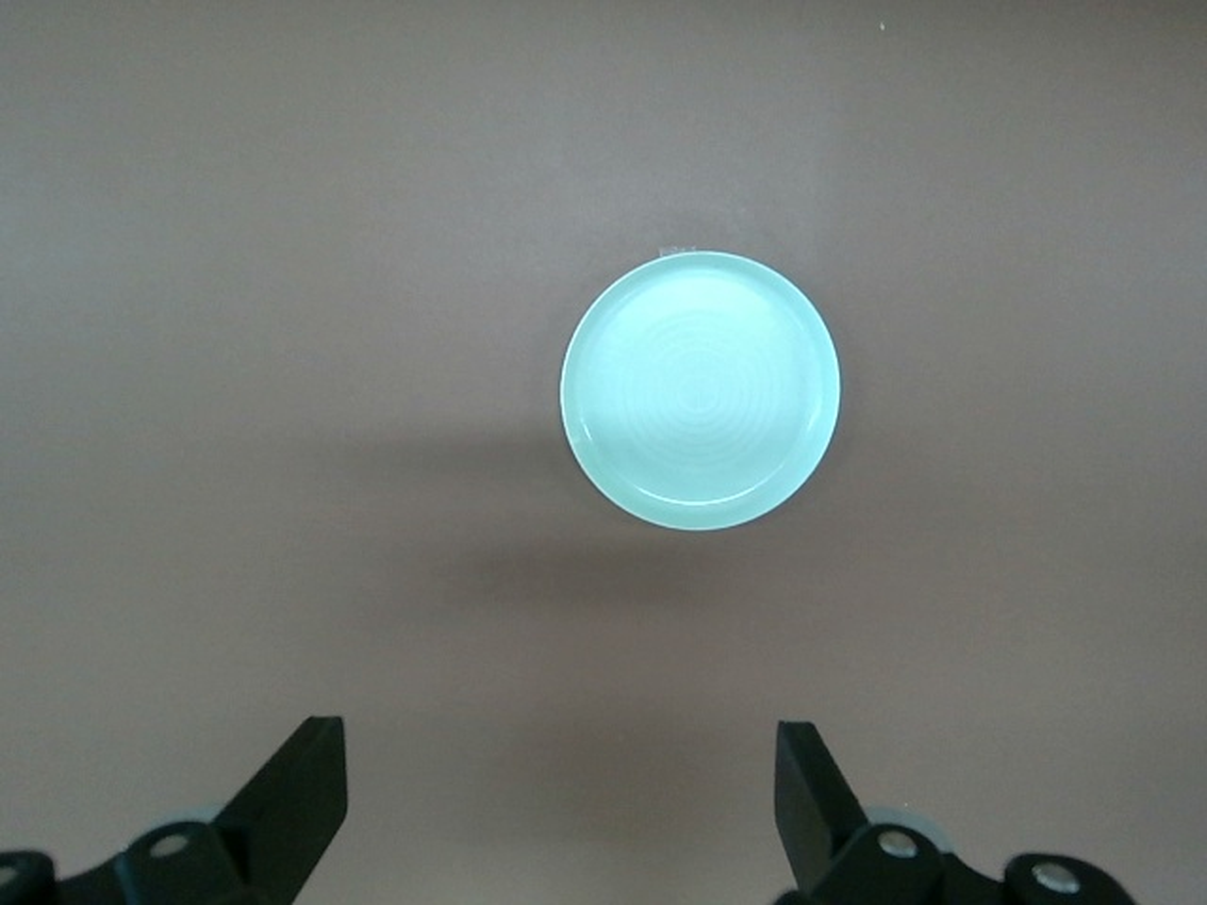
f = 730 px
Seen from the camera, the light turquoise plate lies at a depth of 19.5 inches.
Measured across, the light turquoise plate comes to 7.3 inches.
